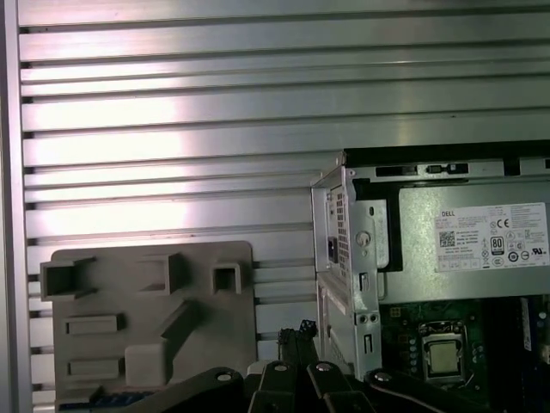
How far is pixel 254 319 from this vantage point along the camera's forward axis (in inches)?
14.68

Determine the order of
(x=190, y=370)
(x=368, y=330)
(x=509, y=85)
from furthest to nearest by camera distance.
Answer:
1. (x=509, y=85)
2. (x=190, y=370)
3. (x=368, y=330)

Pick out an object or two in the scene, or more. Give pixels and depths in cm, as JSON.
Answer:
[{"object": "ram", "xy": [94, 401], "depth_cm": 34.5}]

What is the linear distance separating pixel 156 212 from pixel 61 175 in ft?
0.378

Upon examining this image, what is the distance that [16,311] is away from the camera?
37.2 centimetres

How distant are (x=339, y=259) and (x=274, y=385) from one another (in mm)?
224

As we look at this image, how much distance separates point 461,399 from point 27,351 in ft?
1.444

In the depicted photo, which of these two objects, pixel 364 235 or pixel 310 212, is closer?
pixel 364 235

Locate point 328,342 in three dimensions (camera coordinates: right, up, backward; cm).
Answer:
(4.9, -12.0, -30.7)

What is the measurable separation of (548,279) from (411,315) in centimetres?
15.7

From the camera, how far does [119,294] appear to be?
0.368 metres

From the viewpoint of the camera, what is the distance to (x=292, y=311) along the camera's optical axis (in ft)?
1.239

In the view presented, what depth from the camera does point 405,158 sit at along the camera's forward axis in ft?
0.704

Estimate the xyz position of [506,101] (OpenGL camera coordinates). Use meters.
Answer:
(0.269, 0.127, -0.390)

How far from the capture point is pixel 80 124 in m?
0.379

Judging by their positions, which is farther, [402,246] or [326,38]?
[326,38]

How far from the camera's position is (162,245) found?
374 millimetres

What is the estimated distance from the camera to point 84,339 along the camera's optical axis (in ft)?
1.195
